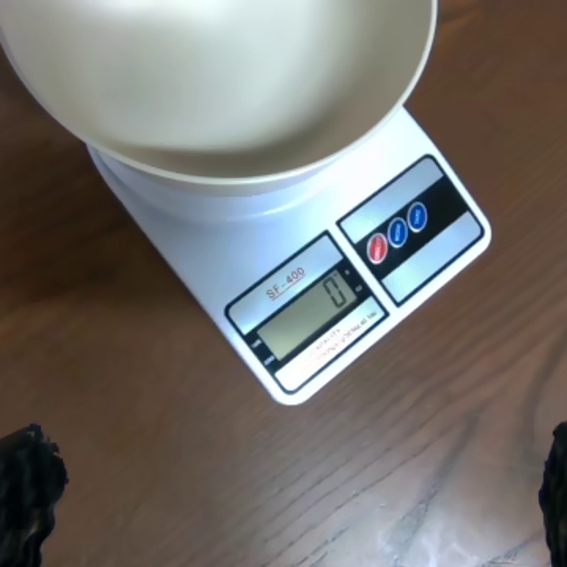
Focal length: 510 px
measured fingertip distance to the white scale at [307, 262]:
0.172m
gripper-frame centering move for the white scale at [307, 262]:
right: 0.001m, then down: 0.033m
